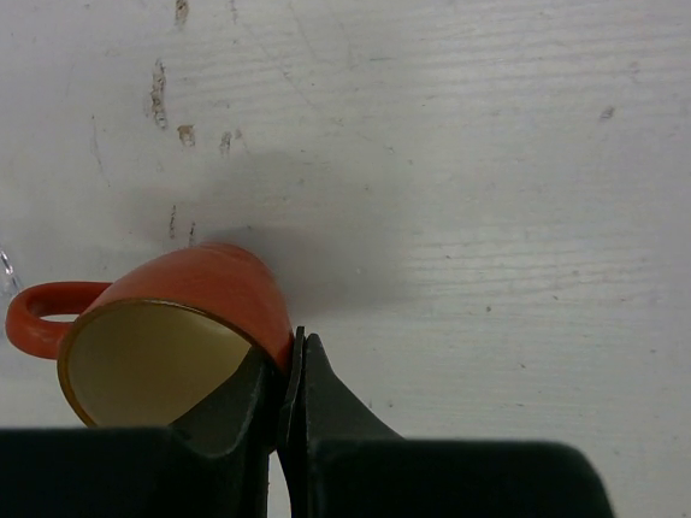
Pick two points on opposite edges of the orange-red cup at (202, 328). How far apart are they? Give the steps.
Physical span ≈ 6.4 cm
Opposite edges: (58, 365), (286, 308)
Apparent span = √((286 − 58)² + (365 − 308)²) = 235 px
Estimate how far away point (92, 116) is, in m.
0.161
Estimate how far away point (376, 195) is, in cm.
16.0
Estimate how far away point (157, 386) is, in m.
0.152
